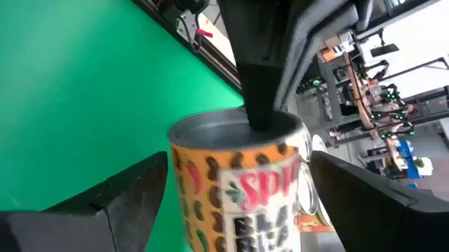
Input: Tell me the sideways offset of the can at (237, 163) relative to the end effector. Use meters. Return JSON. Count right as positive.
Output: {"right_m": -0.005}
